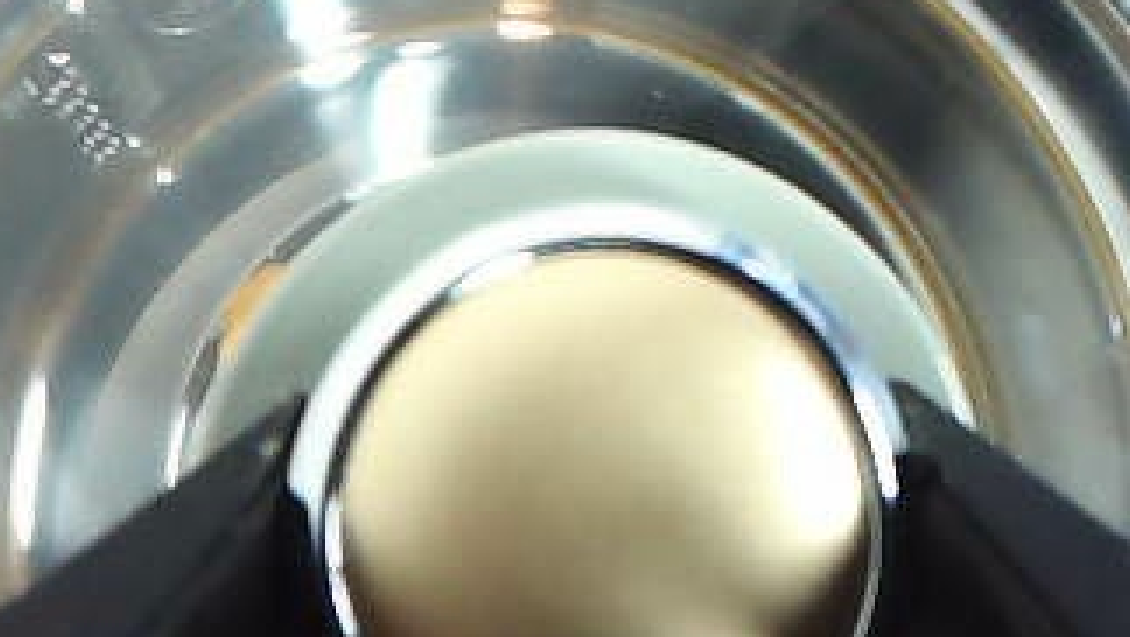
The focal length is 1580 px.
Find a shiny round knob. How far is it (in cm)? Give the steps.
Position in the image: (610, 488)
Opposite edges: (341, 528), (872, 528)
Apparent size = 872 − 341 = 531 px
Actual size ≈ 3.6 cm
Distance = focal length × actual size / apparent size = 1580 × 3.6 / 531 = 10.7 cm
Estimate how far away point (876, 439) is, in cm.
11.0
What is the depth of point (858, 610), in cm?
10.6
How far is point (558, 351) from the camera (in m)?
0.109
